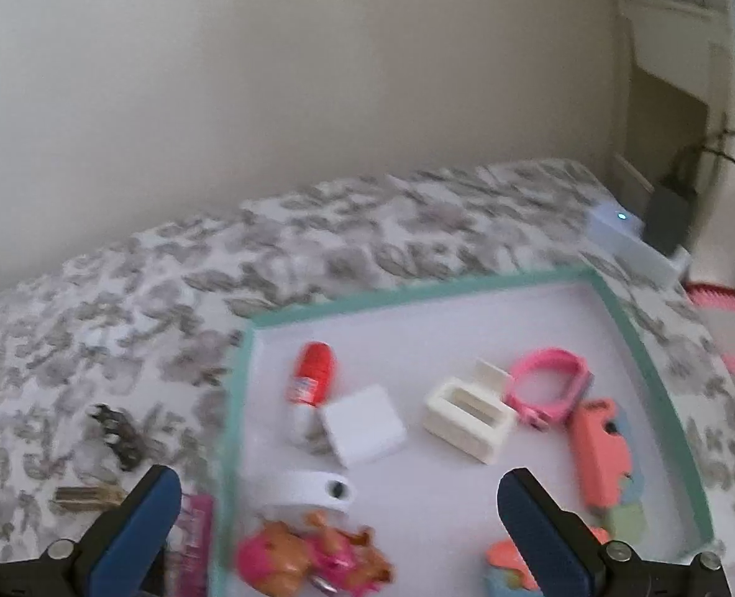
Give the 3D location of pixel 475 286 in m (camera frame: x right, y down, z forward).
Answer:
(0.084, -0.011, 0.291)

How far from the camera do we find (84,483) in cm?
23.5

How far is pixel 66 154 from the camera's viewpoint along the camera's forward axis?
0.47 m

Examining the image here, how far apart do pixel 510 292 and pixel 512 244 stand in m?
0.08

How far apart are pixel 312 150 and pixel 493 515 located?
0.49 meters

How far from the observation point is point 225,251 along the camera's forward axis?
43.4 centimetres

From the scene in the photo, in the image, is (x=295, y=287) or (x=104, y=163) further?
(x=104, y=163)

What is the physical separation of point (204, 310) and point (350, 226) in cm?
18.1

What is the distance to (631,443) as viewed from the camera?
182 millimetres

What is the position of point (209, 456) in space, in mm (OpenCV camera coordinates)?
(-116, 113, 245)

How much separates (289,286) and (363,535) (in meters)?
0.24

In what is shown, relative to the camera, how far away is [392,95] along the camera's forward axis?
469 mm

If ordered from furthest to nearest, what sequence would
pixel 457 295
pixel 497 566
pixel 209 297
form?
1. pixel 209 297
2. pixel 457 295
3. pixel 497 566

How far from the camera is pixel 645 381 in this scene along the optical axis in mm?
213

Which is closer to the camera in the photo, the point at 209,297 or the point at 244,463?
the point at 244,463

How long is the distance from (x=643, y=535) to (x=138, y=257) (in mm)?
639

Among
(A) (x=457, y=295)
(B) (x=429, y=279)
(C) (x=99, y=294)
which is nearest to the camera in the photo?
(A) (x=457, y=295)

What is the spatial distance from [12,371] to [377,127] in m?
0.64

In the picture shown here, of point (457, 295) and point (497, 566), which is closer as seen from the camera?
point (497, 566)

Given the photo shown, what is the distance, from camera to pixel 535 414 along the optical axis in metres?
0.21

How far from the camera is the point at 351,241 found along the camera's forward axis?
398 mm

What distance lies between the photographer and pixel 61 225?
0.55 m

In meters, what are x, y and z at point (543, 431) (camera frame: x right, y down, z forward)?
(0.115, 0.081, 0.217)
